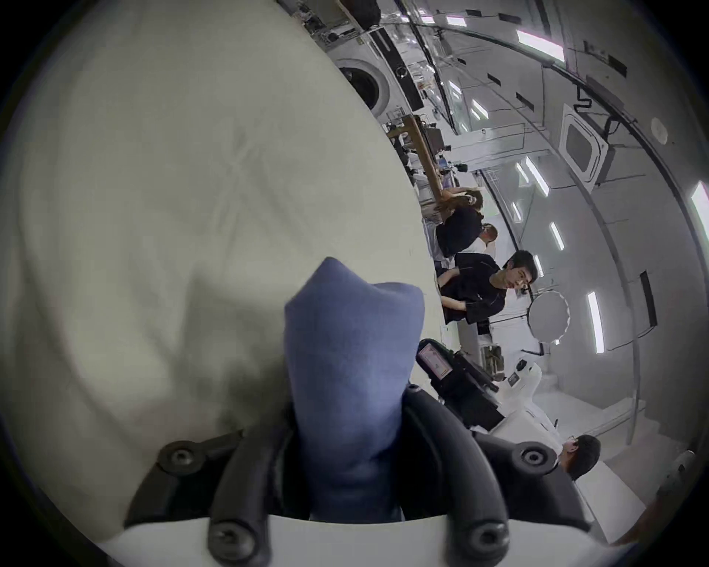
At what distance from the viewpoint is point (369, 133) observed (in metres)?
0.48

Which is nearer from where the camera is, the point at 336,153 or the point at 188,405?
the point at 188,405

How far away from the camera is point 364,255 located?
0.858ft

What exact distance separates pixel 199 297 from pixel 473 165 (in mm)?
7325

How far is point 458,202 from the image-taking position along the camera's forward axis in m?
1.47

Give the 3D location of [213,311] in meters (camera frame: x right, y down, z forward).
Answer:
(-0.071, 0.014, 0.091)

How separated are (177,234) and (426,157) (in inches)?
61.17

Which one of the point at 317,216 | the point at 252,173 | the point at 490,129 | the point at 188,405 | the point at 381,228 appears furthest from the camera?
the point at 490,129

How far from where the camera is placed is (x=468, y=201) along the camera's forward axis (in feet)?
4.64

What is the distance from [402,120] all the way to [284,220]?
4.404 ft

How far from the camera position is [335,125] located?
28.0cm

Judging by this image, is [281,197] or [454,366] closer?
[281,197]

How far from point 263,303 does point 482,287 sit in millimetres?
1355

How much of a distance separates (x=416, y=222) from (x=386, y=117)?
77.7cm

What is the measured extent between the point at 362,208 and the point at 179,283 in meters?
0.26

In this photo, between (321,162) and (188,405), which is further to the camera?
(321,162)

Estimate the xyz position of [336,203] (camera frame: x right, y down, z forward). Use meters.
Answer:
(-0.020, -0.090, 0.223)

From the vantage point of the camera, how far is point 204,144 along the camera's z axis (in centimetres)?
8.7

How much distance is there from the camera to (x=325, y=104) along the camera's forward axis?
26.4 centimetres

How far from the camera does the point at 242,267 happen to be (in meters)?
0.11

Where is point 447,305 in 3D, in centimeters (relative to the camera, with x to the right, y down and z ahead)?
(58.0, 13.1, 122.6)

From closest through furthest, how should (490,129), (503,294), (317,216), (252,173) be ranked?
(252,173) → (317,216) → (503,294) → (490,129)

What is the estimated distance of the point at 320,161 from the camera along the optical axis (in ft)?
0.69
